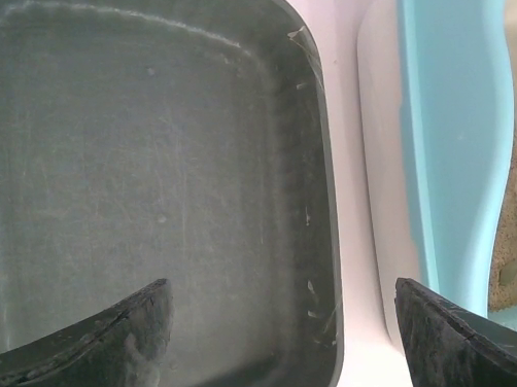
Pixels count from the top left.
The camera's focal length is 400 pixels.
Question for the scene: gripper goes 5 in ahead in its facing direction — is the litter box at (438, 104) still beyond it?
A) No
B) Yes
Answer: B
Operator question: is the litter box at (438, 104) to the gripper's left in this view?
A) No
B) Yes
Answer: A
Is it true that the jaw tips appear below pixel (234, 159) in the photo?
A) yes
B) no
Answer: A
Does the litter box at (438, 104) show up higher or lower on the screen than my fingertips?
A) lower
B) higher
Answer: B
